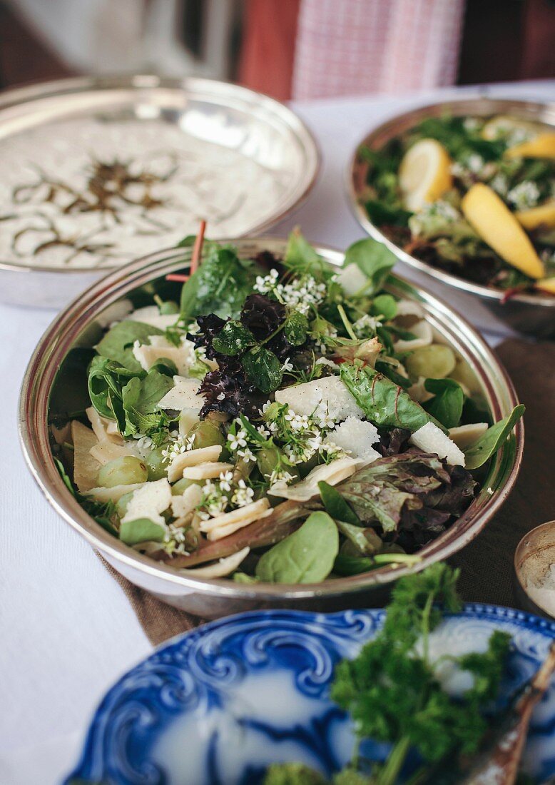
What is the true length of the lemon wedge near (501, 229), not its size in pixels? 7.6 cm
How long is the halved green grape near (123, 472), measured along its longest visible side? 2.4 cm
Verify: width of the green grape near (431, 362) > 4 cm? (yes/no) no
